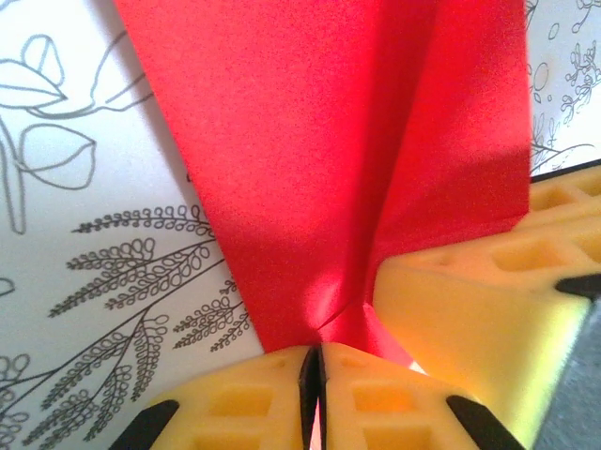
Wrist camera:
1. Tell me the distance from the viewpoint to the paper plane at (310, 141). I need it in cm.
~6.9 cm
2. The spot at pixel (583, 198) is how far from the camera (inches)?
~3.0 in
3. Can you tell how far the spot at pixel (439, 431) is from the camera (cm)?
~5.4 cm
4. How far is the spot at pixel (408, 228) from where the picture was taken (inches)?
~3.2 in
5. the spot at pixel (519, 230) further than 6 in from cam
Nope
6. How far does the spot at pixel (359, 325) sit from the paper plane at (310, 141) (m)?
~0.051 m
